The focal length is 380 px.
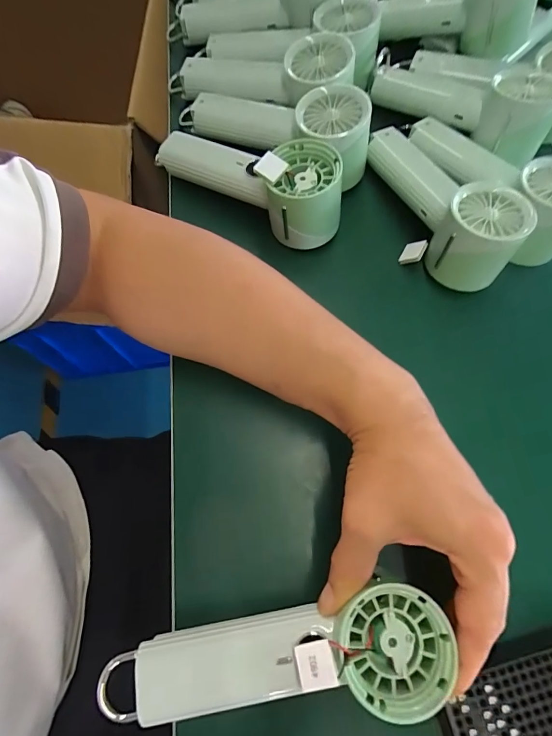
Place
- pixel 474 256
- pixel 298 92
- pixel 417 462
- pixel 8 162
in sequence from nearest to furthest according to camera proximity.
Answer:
pixel 417 462 → pixel 8 162 → pixel 474 256 → pixel 298 92

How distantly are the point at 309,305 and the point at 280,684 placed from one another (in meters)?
0.223

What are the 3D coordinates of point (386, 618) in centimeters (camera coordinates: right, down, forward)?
(6.3, 14.3, 21.5)

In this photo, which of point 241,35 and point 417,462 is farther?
point 241,35

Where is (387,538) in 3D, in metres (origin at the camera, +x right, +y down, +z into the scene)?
(0.061, 0.093, 0.204)

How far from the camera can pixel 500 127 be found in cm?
33.2

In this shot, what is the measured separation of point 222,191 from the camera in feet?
1.126

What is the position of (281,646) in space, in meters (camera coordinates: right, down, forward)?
(0.003, 0.158, 0.214)

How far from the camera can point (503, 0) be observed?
0.333 meters

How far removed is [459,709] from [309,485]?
15.7 centimetres

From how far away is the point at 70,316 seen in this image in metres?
0.430

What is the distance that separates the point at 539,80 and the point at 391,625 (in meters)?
0.440

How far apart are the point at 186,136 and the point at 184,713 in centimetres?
43.4

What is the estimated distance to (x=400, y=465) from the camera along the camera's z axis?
0.673ft

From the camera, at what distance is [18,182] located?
226mm

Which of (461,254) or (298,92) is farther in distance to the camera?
(298,92)

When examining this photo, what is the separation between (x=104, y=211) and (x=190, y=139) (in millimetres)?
146

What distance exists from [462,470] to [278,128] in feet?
1.052

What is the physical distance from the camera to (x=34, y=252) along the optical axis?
0.222 meters

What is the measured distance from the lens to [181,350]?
27.7cm

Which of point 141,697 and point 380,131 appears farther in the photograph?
point 380,131

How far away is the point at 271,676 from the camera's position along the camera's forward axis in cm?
20.9

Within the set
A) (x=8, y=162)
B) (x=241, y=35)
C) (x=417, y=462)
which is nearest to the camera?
(x=417, y=462)
